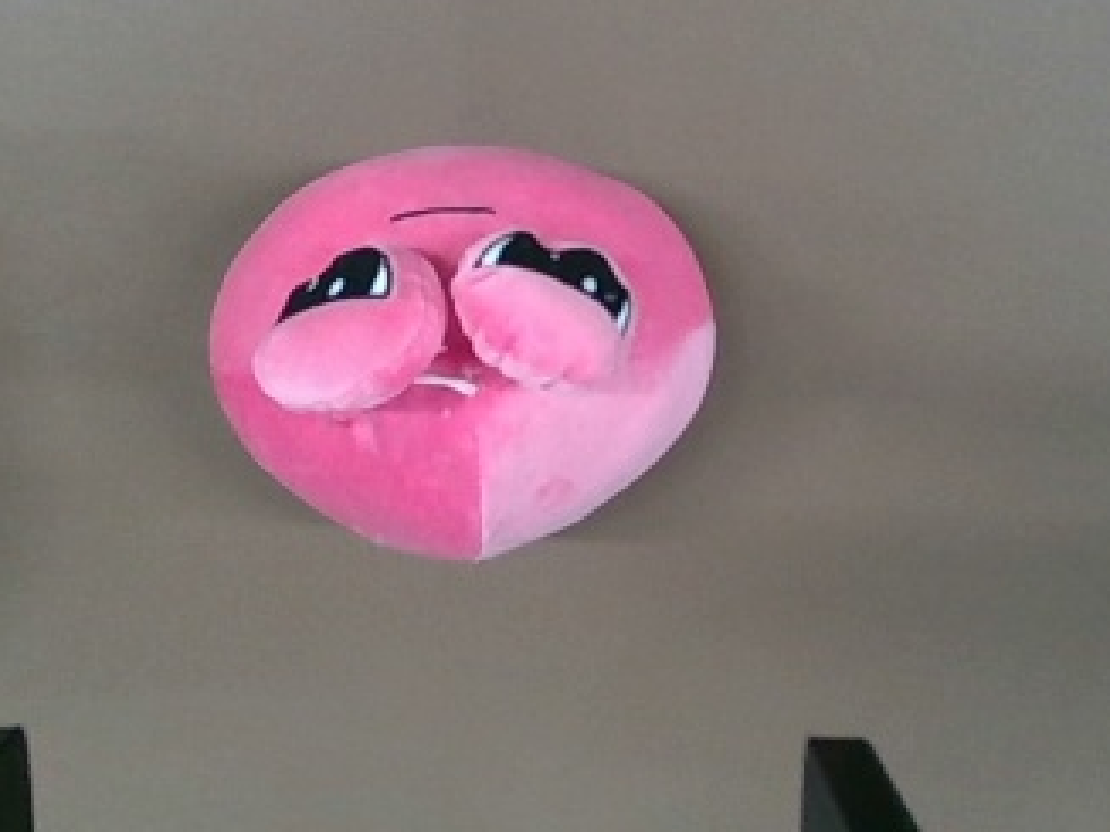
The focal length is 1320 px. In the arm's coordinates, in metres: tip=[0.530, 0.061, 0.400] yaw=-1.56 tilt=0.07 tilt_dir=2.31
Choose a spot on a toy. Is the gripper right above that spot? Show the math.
Toy: at (459, 341)
Where the gripper would land: (511, 380)
Gap right in the picture ≈ -0.017 m
Gap up in the picture ≈ 0.006 m
Picture right, in the arm's axes = (cos(yaw), sin(yaw)) = (cos(-1.56), sin(-1.56)) = (0.011, -1.000)
Picture up, in the arm's axes = (-sin(yaw), cos(yaw)) = (1.000, 0.011)
Move = gap right × picture right + gap up × picture up = -0.017 × (0.011, -1.000) + 0.006 × (1.000, 0.011) = (0.006, 0.017) m
Goal = tip + move = (0.530, 0.061) + (0.006, 0.017) = (0.536, 0.078) m
Length of the move = √(0.006² + 0.017²) = 0.018 m
Lined up (within 0.02 m)? 0.018 < 0.02, so yes
